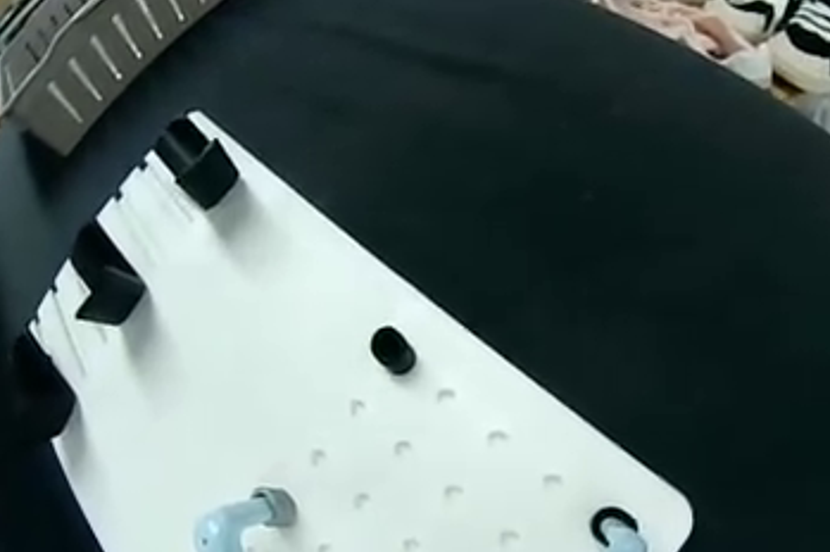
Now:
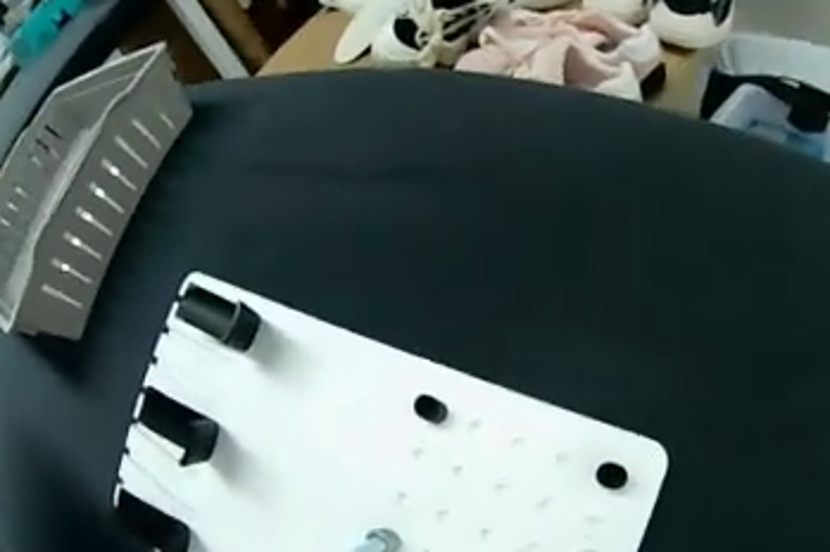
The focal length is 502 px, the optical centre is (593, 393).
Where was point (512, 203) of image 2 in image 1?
[587, 139]
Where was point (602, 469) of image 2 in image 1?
[603, 515]
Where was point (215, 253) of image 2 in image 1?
[227, 99]
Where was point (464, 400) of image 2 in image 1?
[442, 355]
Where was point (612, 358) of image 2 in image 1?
[656, 365]
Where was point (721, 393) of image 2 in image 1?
[779, 457]
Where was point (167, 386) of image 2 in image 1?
[111, 223]
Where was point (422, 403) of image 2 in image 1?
[383, 338]
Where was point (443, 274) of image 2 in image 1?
[472, 191]
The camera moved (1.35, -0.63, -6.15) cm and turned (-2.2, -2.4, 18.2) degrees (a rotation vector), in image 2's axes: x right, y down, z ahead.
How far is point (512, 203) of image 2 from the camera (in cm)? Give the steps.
Same point in image 1: (587, 139)
Lens distortion: too large to triangulate
Depth by eye ≈ 23.6 cm
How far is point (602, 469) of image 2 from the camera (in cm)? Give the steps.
Same point in image 1: (603, 515)
Lens distortion: small
Corrected for the turn = (603, 515) rotated by (2.2, 2.4, -18.2) degrees = (658, 483)
Parallax in x = 658 - 602 = 56 px
Pixels from centre = 658 - 593 = 65 px
Depth = (focal length · move right - pixels from centre · move ahead) / parallax = (502 · 1.35 - 65 · (-6.15)) / 56 = (677.7 - (-399.75)) / 56 = 1077.45 / 56 = 19.2 cm
